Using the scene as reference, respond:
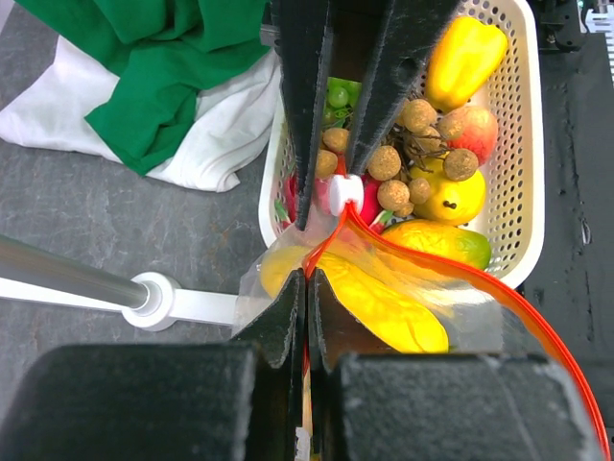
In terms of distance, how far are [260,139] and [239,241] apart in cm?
12.5

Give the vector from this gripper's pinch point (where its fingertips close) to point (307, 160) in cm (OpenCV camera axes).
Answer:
(0.0, -4.7, 0.2)

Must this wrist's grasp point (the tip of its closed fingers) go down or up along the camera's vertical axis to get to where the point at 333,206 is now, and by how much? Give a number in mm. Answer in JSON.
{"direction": "up", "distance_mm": 30}

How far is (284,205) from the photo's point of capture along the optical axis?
1.150 feet

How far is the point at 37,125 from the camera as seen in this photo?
46.1cm

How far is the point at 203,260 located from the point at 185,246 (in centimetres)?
2.9

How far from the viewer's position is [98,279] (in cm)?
29.5

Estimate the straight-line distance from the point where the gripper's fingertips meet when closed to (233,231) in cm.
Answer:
28.8

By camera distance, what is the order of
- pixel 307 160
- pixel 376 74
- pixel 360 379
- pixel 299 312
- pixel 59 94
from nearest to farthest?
1. pixel 360 379
2. pixel 299 312
3. pixel 376 74
4. pixel 307 160
5. pixel 59 94

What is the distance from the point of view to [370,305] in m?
0.191

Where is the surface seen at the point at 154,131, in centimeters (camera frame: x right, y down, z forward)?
(-17.9, -11.5, 42.5)

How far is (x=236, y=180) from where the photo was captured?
435 millimetres

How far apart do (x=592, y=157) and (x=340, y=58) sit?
1.238 ft

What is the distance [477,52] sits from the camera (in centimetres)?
38.4

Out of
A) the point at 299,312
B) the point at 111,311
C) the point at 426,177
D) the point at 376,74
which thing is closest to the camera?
the point at 299,312

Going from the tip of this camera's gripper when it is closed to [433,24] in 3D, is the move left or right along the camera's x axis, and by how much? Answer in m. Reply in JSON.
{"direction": "right", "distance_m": 0.039}

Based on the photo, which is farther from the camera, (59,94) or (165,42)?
(59,94)

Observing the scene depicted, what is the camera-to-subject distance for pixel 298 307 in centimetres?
10.7

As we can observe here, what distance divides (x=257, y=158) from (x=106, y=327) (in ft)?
0.820

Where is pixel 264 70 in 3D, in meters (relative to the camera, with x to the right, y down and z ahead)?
(-0.057, -0.189, 0.440)

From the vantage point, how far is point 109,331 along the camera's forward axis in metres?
0.400

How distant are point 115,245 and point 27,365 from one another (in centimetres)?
15.2

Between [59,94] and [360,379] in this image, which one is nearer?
[360,379]

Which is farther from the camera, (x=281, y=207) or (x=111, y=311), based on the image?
(x=111, y=311)

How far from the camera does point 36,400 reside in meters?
0.031

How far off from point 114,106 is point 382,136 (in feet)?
1.307

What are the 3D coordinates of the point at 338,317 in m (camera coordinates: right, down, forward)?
(0.007, 0.022, 0.099)
